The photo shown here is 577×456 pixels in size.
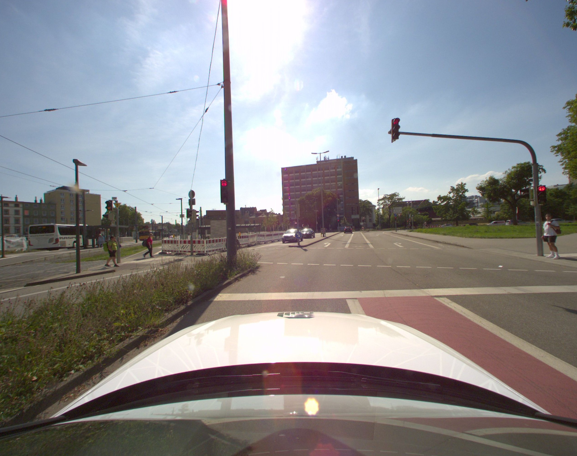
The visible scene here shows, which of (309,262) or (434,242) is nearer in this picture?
(309,262)

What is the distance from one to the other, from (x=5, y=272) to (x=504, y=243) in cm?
2910

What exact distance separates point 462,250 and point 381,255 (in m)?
5.51

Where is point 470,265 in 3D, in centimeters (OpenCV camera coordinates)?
(691, 139, 831)

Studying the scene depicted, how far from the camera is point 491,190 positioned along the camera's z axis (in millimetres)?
40160

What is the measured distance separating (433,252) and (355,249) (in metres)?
4.59

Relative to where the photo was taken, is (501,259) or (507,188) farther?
(507,188)

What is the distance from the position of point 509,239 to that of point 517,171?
3238 centimetres

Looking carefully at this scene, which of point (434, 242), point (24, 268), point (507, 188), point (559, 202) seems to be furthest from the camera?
point (559, 202)

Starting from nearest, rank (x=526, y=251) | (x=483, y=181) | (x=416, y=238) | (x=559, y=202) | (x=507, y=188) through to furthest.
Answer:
(x=526, y=251), (x=416, y=238), (x=507, y=188), (x=483, y=181), (x=559, y=202)

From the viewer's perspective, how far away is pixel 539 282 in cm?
562

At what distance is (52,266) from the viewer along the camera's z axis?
13112 millimetres

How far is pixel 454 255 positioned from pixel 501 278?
5.53 m

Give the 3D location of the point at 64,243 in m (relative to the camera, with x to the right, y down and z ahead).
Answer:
(-26.94, 1.79, 27.21)

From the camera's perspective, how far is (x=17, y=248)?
29011 mm

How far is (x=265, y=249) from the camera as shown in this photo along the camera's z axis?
17.8 metres

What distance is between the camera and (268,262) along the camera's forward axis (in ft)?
33.4

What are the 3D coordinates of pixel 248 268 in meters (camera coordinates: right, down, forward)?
(-1.42, 1.43, 7.88)

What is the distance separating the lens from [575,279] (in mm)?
5772

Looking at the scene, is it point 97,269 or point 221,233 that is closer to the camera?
point 97,269

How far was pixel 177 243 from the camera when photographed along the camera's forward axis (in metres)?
16.5

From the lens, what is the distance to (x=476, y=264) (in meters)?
8.37

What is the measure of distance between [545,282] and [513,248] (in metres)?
9.33
